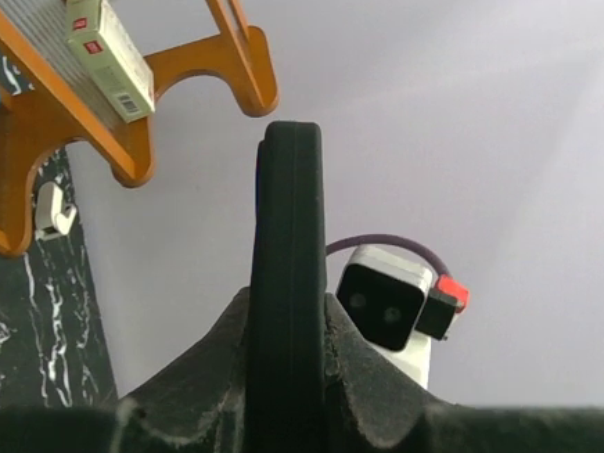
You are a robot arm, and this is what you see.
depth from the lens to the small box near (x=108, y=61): 20 in
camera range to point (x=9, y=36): 16 in
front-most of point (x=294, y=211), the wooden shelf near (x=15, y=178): point (x=294, y=211)
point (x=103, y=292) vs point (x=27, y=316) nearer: point (x=27, y=316)
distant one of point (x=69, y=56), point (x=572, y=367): point (x=572, y=367)
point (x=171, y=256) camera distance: 32 in
